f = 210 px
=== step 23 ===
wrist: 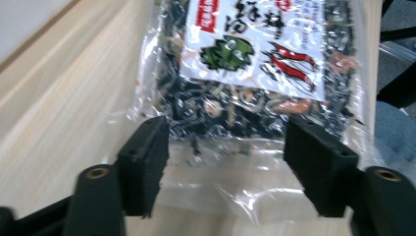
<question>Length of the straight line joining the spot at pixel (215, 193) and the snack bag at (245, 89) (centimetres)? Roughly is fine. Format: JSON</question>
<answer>{"answer_cm": 7}</answer>
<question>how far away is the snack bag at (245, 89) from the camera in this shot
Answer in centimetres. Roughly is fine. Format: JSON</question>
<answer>{"answer_cm": 14}</answer>
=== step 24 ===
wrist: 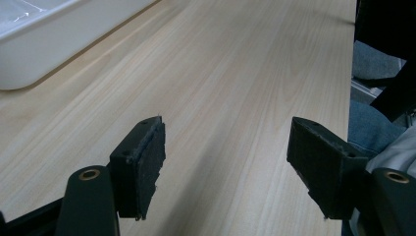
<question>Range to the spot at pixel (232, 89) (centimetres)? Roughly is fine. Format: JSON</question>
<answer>{"answer_cm": 21}</answer>
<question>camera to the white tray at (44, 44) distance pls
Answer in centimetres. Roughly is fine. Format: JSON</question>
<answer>{"answer_cm": 14}</answer>
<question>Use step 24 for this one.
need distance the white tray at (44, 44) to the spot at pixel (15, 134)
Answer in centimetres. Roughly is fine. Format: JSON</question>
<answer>{"answer_cm": 6}</answer>
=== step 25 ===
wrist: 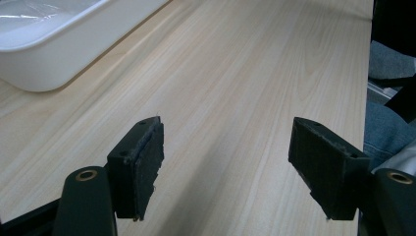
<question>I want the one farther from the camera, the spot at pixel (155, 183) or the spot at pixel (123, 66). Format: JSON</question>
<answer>{"answer": "spot at pixel (123, 66)"}</answer>
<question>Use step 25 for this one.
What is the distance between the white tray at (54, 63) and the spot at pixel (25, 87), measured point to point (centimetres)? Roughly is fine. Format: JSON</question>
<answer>{"answer_cm": 3}</answer>
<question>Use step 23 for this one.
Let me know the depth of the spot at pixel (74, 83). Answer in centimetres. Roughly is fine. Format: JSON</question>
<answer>{"answer_cm": 14}</answer>
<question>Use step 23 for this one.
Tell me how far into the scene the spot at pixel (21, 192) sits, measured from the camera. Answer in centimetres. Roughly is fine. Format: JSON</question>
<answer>{"answer_cm": 11}</answer>
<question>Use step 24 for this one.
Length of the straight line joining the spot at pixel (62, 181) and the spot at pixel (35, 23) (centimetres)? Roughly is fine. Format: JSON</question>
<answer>{"answer_cm": 10}</answer>
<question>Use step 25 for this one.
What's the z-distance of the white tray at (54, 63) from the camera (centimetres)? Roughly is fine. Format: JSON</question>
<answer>{"answer_cm": 15}</answer>
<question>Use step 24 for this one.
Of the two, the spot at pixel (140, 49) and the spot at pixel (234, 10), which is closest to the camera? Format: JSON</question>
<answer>{"answer": "spot at pixel (140, 49)"}</answer>
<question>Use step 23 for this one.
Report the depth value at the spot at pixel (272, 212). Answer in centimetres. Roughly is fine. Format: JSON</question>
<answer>{"answer_cm": 13}</answer>
